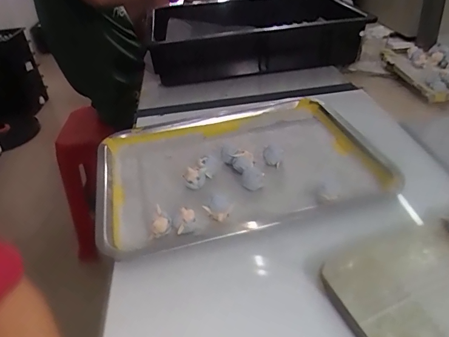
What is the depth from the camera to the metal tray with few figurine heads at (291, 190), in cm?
50.8
